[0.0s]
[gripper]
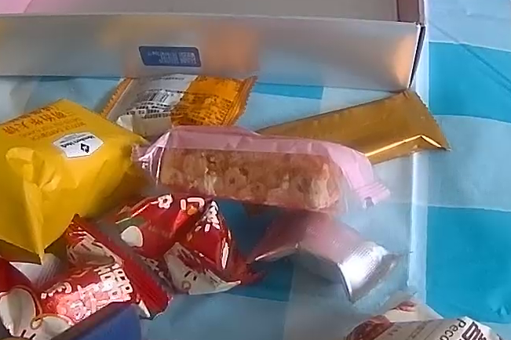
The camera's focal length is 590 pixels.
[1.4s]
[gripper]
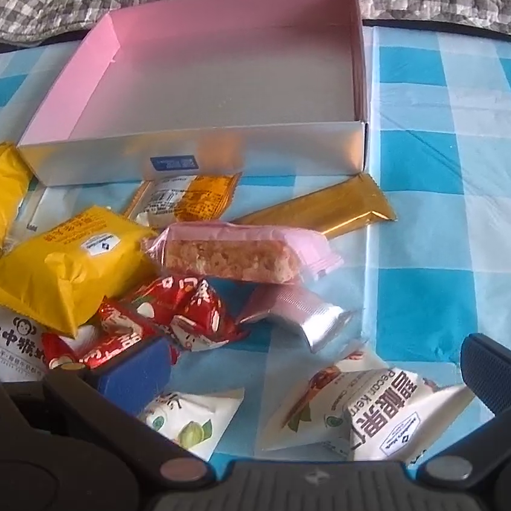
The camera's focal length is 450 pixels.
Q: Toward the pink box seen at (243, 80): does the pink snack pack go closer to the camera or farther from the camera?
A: farther
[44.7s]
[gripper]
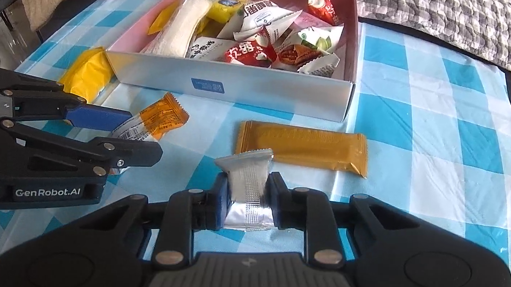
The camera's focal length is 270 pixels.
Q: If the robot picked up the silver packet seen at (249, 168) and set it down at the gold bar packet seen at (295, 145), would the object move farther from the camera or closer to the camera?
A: farther
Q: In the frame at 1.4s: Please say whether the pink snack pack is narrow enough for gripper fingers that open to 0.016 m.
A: No.
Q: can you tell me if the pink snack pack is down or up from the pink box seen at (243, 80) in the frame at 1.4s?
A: down
